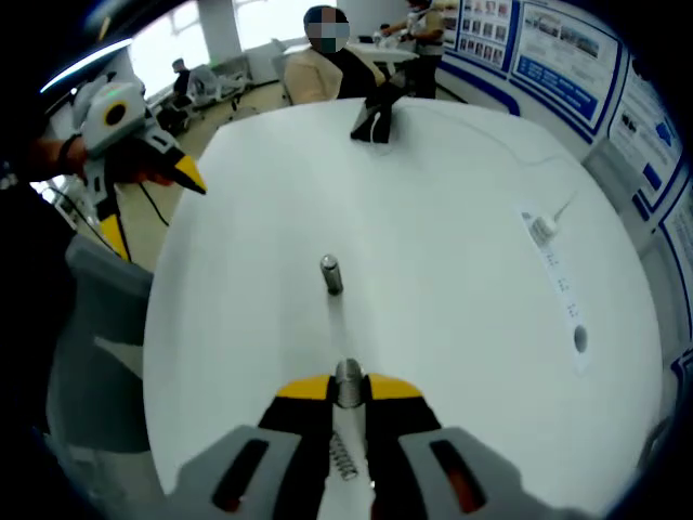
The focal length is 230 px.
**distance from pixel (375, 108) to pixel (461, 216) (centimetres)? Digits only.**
24.1

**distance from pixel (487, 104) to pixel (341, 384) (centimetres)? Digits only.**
310.7

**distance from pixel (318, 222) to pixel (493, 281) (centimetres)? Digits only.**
22.3

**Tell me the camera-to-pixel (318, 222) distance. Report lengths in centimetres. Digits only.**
27.6

